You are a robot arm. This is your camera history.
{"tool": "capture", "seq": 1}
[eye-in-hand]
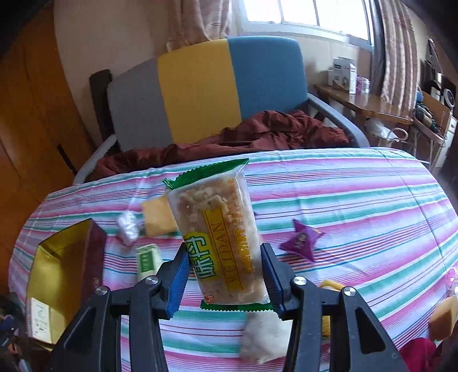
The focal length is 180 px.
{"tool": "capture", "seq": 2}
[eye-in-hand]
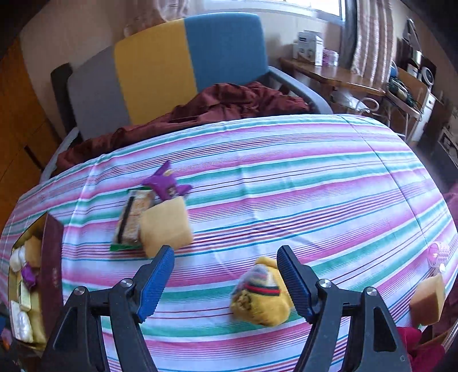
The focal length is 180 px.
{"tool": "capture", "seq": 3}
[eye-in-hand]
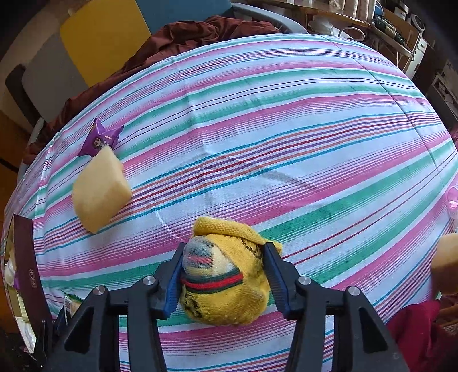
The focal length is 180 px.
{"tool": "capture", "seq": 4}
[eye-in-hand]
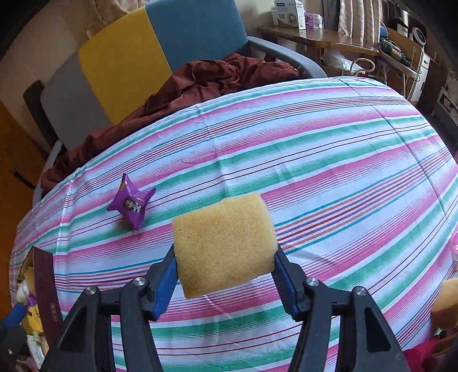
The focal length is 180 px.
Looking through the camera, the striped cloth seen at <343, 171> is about 17.9 cm away.
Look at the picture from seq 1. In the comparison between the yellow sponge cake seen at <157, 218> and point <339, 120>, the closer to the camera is the yellow sponge cake seen at <157, 218>.
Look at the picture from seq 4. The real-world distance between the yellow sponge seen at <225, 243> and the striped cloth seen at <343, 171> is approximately 17.6 cm.
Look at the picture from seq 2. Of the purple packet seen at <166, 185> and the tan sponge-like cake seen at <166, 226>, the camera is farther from the purple packet.
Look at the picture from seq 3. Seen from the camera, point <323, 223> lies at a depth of 12.4 cm.
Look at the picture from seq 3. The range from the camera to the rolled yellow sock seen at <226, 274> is 8.3 cm.
